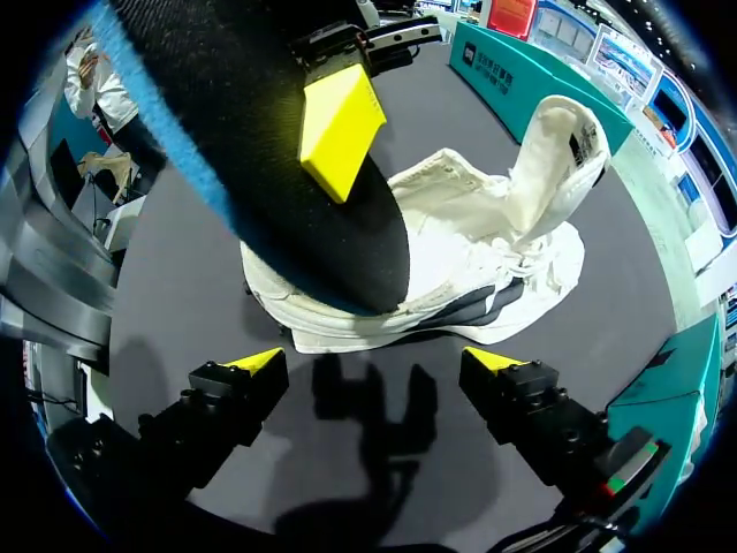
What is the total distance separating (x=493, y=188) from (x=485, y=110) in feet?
1.149

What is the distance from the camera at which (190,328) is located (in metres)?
0.185

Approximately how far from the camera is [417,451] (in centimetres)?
15.1

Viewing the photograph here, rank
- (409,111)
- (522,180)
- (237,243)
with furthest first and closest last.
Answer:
(409,111), (237,243), (522,180)

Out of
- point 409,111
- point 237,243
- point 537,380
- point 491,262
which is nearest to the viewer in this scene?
point 537,380

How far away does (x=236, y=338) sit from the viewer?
0.186 m

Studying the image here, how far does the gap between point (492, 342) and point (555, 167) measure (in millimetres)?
144

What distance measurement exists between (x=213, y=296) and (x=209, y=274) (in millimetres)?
26

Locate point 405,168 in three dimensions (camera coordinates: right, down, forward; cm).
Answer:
(3.8, -11.3, 27.1)

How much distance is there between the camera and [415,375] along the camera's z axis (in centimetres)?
17.9

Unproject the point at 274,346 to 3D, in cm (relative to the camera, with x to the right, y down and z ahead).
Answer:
(-8.3, 6.8, 18.5)

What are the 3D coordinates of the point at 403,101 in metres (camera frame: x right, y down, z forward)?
(0.050, -0.275, 0.345)

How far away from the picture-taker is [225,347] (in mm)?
181

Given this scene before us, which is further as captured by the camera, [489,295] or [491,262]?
[489,295]

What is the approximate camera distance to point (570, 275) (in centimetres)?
16.1

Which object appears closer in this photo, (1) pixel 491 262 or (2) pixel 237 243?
(1) pixel 491 262

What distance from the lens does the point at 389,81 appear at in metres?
0.385

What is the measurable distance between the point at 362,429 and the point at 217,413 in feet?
0.468

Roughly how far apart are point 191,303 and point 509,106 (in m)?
0.525

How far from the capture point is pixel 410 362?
18.3 cm

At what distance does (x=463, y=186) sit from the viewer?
0.448 ft

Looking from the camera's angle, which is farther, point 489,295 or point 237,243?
point 237,243

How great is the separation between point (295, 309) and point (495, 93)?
472mm
